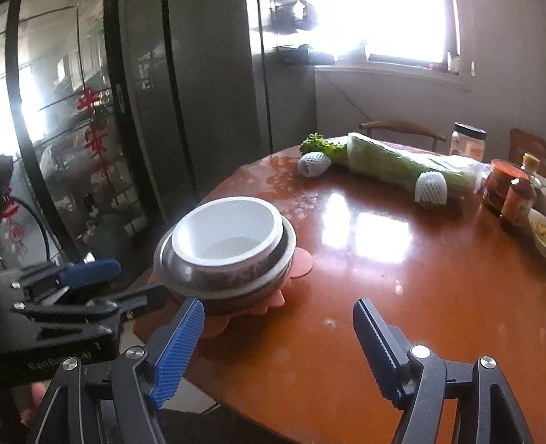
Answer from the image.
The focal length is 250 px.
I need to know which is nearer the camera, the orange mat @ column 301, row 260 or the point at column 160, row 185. The orange mat @ column 301, row 260
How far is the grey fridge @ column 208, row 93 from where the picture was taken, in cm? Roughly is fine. 98 cm
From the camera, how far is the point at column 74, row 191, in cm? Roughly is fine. 117 cm
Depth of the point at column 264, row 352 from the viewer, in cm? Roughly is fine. 21 cm
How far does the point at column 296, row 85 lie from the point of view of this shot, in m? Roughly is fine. 1.13 m
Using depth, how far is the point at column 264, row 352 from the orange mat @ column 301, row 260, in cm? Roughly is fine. 11 cm
